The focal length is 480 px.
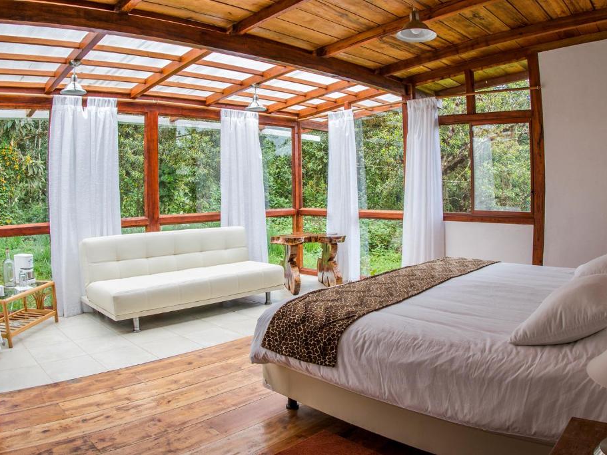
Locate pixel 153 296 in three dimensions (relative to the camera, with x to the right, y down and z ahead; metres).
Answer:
(-1.39, 0.64, 4.40)

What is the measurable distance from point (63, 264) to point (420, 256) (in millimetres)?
3860

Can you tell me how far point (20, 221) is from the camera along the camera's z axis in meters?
4.88

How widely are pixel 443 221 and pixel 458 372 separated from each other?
12.3 ft

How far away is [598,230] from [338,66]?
282cm

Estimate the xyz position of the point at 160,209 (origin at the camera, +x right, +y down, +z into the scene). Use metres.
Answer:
(-1.74, -0.22, 5.81)

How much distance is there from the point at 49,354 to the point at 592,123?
198 inches

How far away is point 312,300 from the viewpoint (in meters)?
2.76

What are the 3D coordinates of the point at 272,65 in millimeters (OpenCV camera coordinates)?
(-309, -1588, 4693)

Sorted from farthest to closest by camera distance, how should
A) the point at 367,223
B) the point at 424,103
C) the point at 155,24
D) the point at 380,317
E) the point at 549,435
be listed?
the point at 367,223, the point at 424,103, the point at 155,24, the point at 380,317, the point at 549,435

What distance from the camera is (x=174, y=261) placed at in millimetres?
5269

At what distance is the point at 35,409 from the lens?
2.81m

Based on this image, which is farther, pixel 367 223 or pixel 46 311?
pixel 367 223

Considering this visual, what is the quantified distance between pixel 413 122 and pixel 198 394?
12.8 feet

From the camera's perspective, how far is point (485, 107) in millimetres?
5162

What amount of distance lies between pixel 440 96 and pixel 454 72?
0.29 metres

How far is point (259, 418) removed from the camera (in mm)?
2711

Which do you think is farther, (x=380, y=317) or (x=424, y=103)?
(x=424, y=103)

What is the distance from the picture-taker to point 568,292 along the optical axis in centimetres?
212

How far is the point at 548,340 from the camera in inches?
76.6

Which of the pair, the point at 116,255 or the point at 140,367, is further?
the point at 116,255

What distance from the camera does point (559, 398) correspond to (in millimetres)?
1755

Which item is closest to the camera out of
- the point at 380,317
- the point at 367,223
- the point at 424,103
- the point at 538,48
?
the point at 380,317
